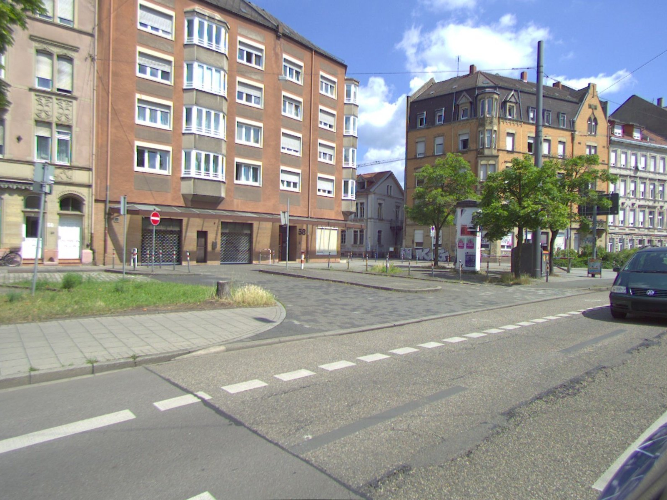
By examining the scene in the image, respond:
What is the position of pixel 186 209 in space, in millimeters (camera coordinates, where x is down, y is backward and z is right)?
(-2427, -25627, -9215)

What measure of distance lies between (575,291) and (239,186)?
20.5 meters

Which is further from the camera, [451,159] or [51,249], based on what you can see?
[451,159]

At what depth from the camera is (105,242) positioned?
2270 cm

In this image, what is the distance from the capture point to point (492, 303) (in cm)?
1251

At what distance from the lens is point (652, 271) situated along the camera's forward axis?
31.7 feet

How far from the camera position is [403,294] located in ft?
46.1

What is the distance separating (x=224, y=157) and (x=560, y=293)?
68.6ft

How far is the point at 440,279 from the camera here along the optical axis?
19.9 metres

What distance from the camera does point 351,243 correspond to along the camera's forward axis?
55.7 m

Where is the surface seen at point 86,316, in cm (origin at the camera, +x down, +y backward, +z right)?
(119, -753, -460)

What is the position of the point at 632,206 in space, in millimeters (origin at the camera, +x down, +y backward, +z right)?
(-5202, -52541, 36739)

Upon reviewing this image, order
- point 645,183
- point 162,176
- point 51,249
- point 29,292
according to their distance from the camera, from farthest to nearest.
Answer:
point 645,183 > point 162,176 > point 51,249 > point 29,292

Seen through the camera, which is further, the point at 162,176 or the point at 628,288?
the point at 162,176

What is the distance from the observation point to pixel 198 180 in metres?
25.7

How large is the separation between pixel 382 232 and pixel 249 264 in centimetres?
3040

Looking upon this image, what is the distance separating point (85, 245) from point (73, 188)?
2985 millimetres

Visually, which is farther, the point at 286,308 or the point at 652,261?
the point at 652,261

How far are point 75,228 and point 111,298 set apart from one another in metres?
15.4

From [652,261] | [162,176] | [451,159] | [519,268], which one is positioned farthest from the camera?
[451,159]

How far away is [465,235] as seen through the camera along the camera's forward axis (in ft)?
78.2

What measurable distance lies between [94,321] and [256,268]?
17480 millimetres

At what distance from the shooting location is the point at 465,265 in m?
23.8
